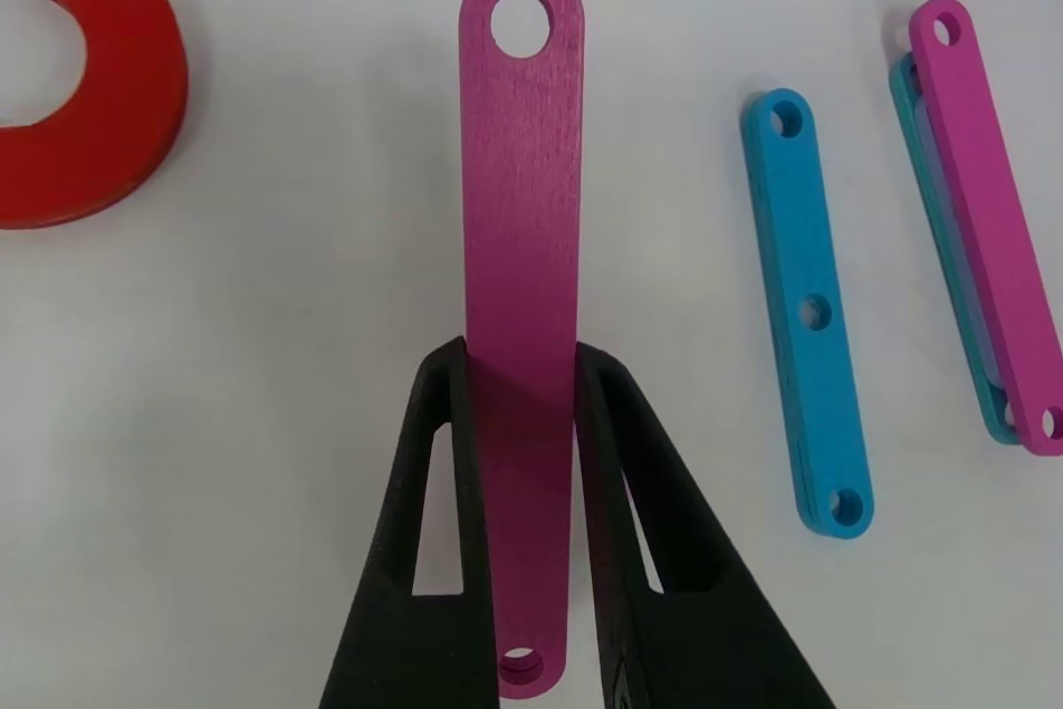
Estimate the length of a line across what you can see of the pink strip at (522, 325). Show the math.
True size: about 11.1 cm
Edge pixels: (522, 57), (522, 698)
Apparent size = 698 - 57 = 641 px
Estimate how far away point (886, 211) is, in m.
0.201
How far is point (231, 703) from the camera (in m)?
0.147
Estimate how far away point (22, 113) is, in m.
0.146
